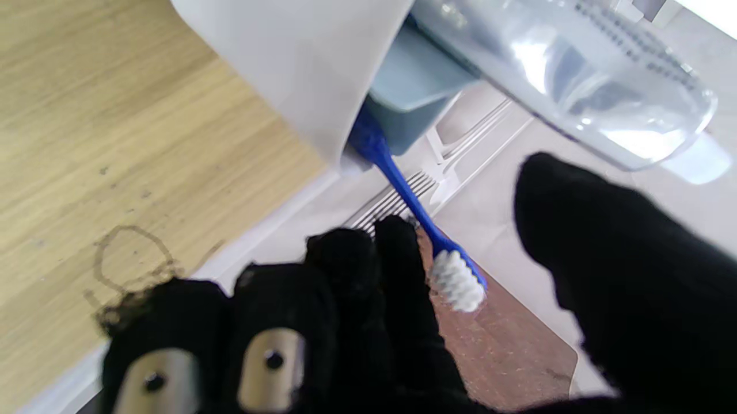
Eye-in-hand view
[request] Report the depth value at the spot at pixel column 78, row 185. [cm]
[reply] 16.6 centimeters
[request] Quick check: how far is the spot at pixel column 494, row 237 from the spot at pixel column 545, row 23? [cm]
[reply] 39.4 centimeters
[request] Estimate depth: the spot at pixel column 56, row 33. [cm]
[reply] 11.5 centimeters
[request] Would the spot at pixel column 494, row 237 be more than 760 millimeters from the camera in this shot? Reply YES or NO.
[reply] NO
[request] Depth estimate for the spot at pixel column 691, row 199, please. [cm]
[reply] 47.4 centimeters
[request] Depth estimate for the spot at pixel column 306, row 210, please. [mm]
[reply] 394 millimeters
